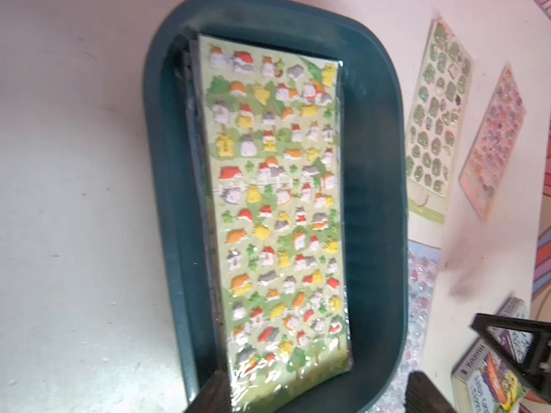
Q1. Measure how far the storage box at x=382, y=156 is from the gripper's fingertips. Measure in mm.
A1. roughly 174 millimetres

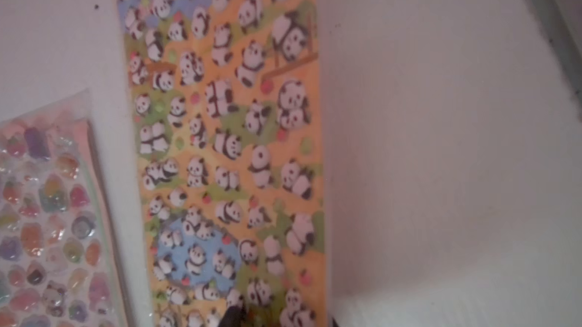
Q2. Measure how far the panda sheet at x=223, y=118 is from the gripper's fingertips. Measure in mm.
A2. roughly 73 millimetres

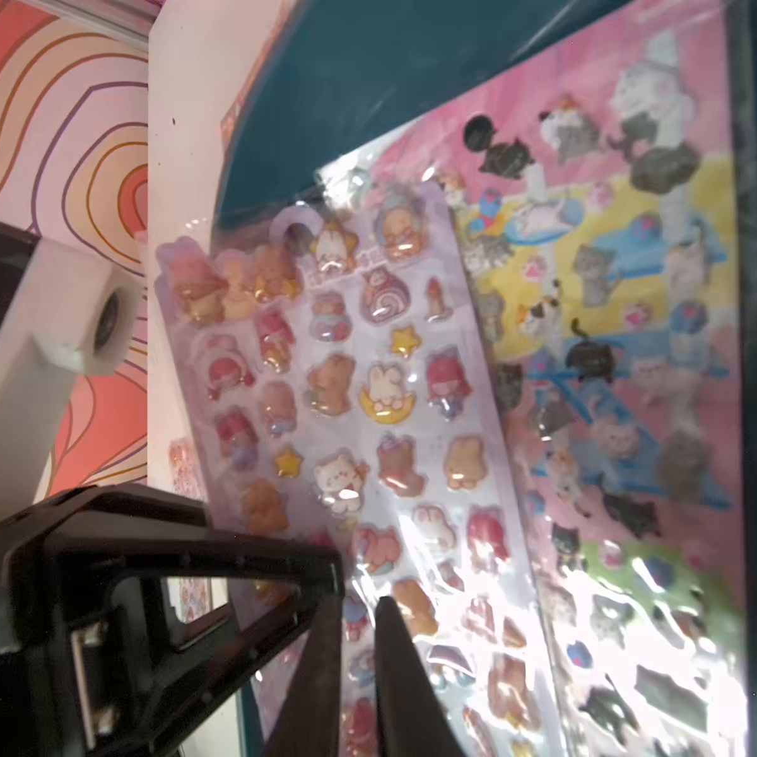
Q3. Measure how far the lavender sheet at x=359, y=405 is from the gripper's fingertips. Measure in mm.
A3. roughly 55 millimetres

